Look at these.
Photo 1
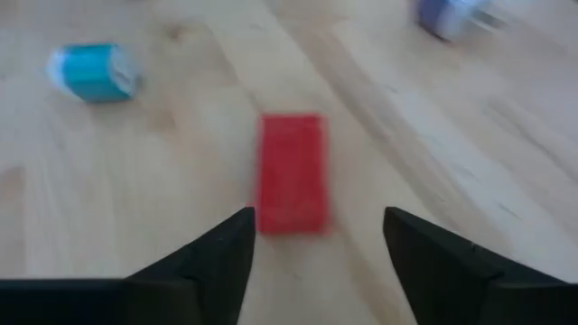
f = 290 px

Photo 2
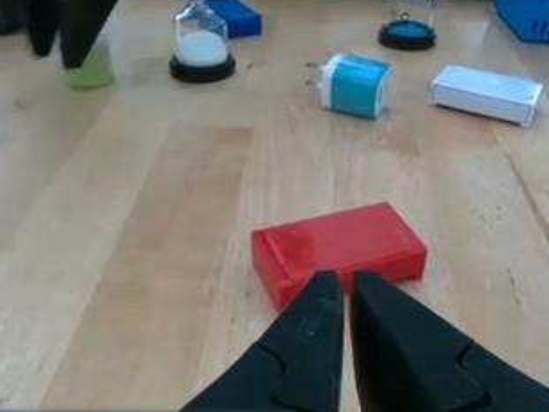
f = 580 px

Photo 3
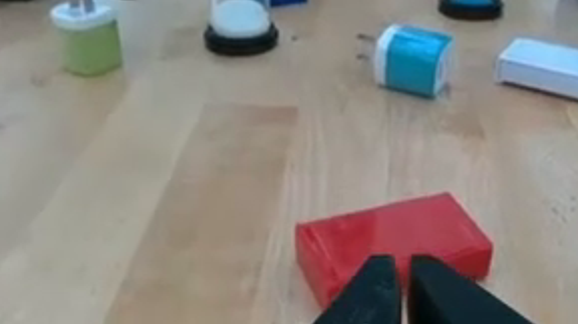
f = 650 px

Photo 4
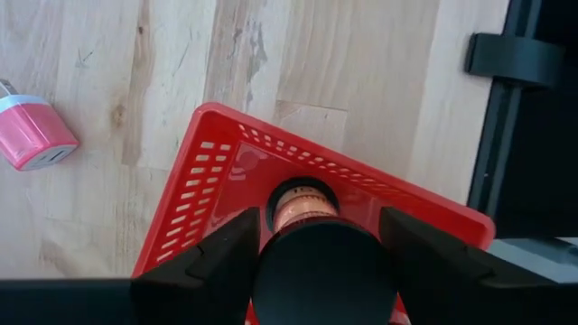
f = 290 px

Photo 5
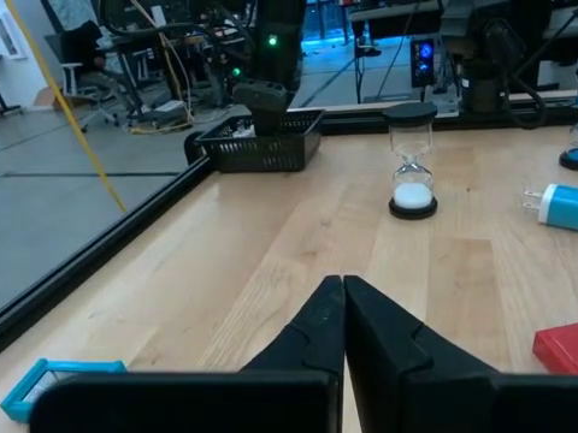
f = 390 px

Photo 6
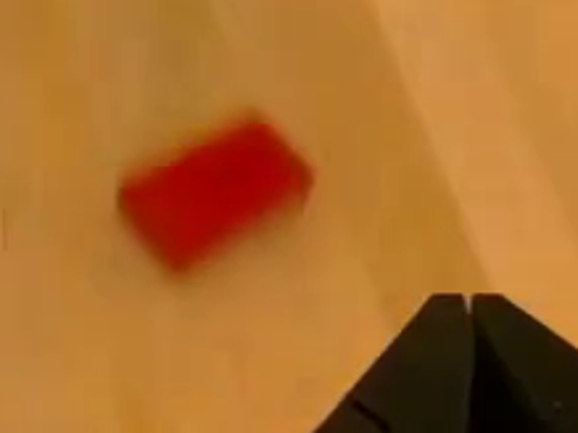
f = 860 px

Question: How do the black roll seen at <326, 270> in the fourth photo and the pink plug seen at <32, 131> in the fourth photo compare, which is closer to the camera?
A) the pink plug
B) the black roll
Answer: B) the black roll

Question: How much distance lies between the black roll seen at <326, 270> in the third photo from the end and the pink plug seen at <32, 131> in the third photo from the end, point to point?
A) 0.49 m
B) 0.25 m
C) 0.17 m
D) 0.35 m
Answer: C) 0.17 m

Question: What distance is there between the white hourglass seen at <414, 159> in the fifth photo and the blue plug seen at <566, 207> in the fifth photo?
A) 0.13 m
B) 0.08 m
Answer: A) 0.13 m

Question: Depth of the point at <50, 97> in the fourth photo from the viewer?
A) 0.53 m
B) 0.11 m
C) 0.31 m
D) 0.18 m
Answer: D) 0.18 m

